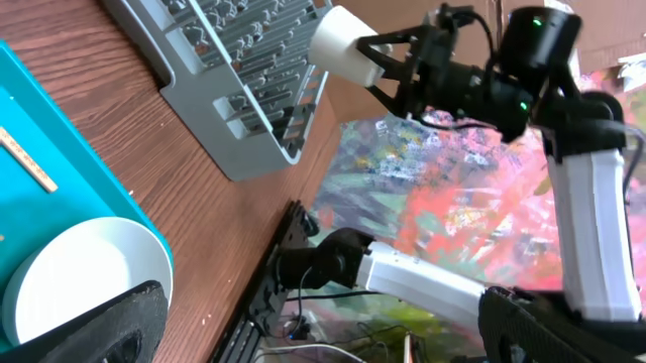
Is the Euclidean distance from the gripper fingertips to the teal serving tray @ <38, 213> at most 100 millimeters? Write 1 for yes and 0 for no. 0
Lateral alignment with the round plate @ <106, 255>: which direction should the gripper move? left
